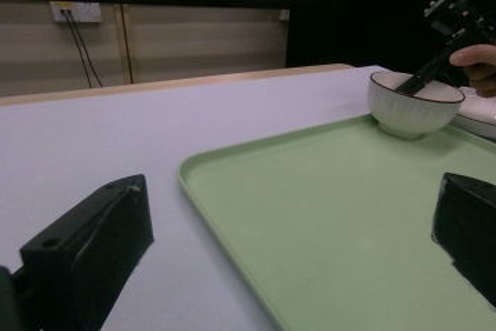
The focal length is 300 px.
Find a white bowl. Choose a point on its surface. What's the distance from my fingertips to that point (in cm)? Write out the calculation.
Where the fingertips would meet: at (286, 185), depth ≈ 11.4 cm
White bowl: at (411, 116), depth ≈ 35.6 cm
Ahead = object depth − fingertip depth = 35.6 − 11.4 = 24.2 cm
Right of the fingertips ≈ 17.0 cm
Down from the fingertips ≈ -6.6 cm
Total distance = √(ahead² + right² + down²) = √(24.2² + 17.0² + (-6.6)²) = 30.3 cm
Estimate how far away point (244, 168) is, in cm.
30.3
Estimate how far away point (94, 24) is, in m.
1.277
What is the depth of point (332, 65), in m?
0.805
